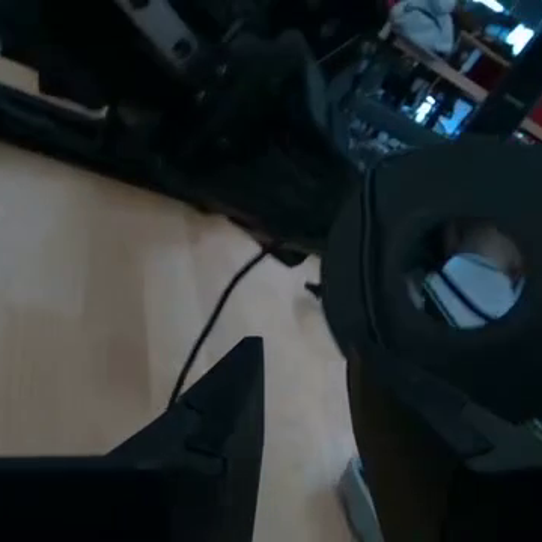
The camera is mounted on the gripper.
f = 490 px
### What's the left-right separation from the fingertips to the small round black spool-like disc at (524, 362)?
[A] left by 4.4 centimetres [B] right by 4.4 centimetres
B

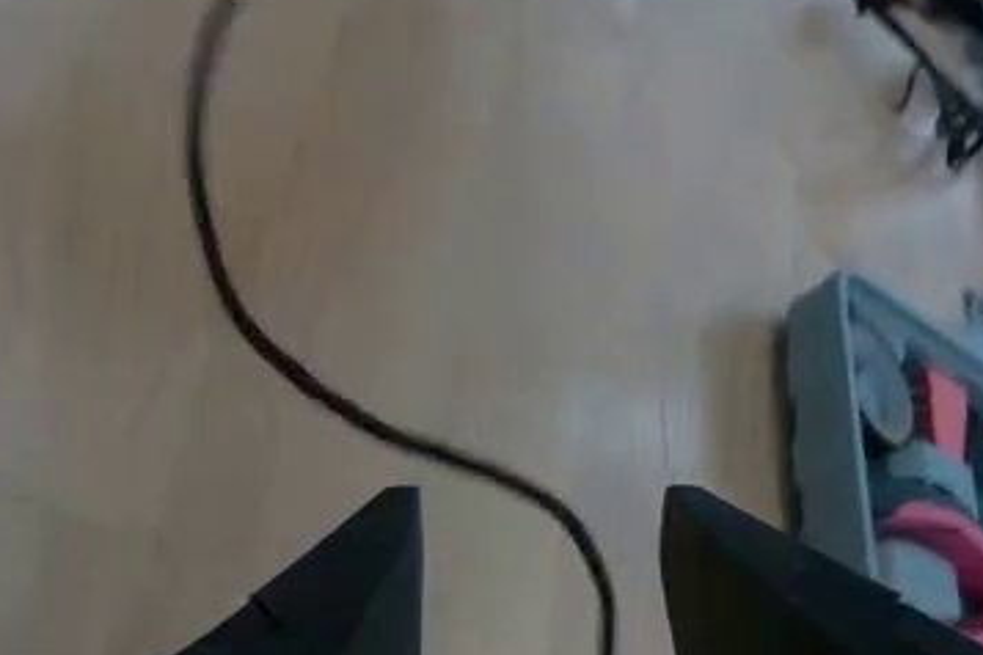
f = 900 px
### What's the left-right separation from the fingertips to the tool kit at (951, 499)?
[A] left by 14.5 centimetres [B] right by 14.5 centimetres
B

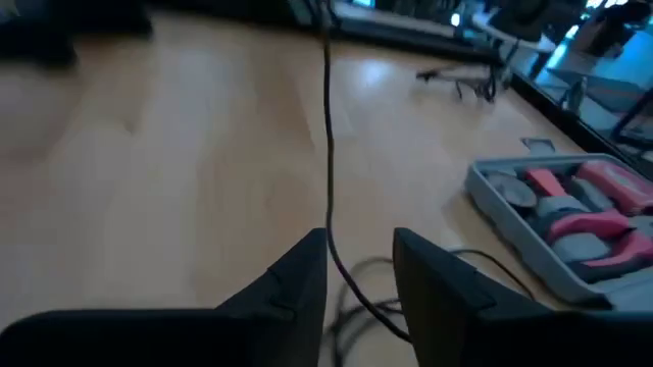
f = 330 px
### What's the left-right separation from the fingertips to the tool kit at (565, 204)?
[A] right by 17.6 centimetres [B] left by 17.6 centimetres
A

